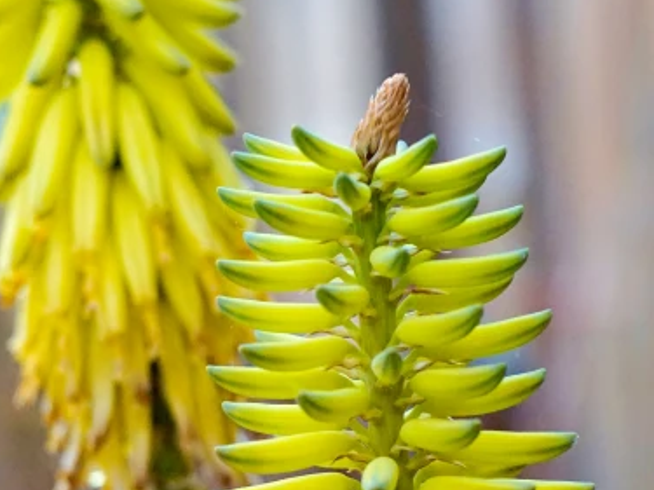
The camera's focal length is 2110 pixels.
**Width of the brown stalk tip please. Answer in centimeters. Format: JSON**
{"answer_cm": 0.8}

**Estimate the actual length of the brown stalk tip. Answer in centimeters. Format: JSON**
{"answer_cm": 1.9}

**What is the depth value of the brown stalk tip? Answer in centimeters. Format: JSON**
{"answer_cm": 41.2}

